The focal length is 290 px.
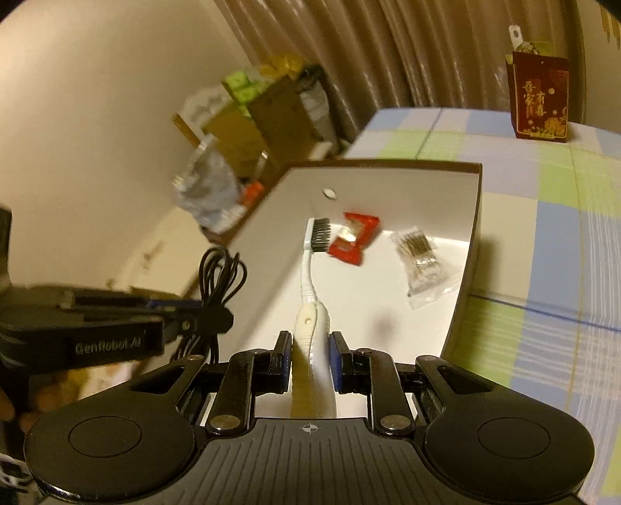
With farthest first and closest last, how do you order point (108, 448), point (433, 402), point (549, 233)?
point (549, 233), point (433, 402), point (108, 448)

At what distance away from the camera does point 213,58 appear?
1465 mm

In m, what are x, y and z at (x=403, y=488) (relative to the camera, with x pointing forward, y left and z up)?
(0.037, -0.017, -0.038)

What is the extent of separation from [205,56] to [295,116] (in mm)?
881

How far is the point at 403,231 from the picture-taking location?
14.02 inches

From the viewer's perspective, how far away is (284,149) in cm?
118.6

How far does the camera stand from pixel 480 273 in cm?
29.7

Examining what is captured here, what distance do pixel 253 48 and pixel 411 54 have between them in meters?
1.050

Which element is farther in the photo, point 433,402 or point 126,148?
point 126,148

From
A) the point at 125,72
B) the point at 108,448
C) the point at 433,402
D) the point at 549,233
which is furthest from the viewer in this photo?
the point at 125,72

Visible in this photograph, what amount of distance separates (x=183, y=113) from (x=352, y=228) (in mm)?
1252

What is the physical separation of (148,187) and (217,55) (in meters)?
0.999

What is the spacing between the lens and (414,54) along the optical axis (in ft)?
3.542

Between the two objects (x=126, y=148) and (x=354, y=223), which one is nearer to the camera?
(x=354, y=223)

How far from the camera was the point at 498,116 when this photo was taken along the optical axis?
451 mm

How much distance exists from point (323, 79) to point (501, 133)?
1339 millimetres

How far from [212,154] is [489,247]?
3.353 ft

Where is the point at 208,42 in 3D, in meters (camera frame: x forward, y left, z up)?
(1.391, 0.629, 1.462)

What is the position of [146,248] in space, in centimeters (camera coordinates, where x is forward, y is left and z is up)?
(141.6, 86.2, 10.4)

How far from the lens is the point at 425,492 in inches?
1.38

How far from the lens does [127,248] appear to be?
1.418 m

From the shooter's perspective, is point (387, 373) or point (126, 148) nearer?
point (387, 373)

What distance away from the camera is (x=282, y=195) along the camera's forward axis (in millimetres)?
367
